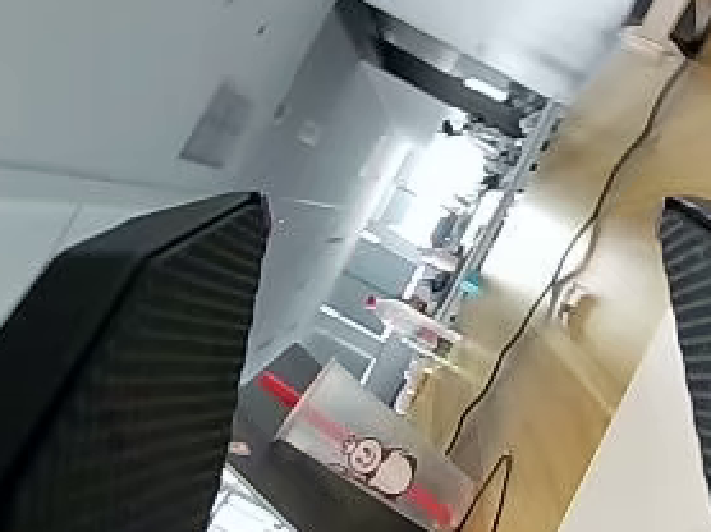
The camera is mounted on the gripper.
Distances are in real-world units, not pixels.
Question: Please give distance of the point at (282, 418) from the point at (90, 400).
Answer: 65.6 centimeters

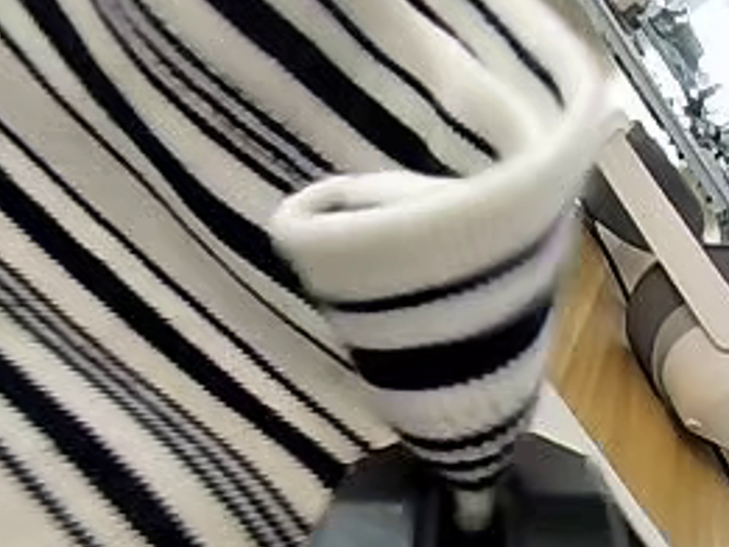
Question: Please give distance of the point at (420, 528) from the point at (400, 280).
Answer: 2.2 centimeters

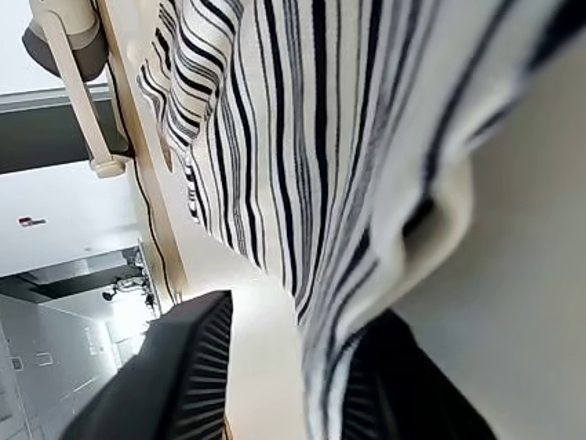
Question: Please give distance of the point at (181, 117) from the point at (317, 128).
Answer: 9.7 centimeters

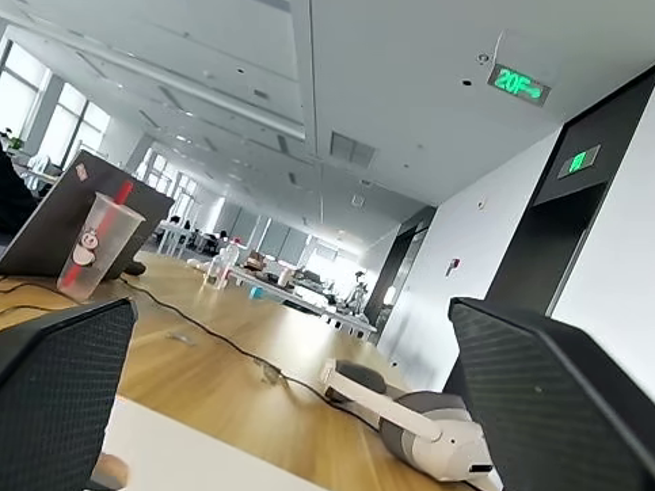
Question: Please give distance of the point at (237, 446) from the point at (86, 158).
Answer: 48.5 centimeters

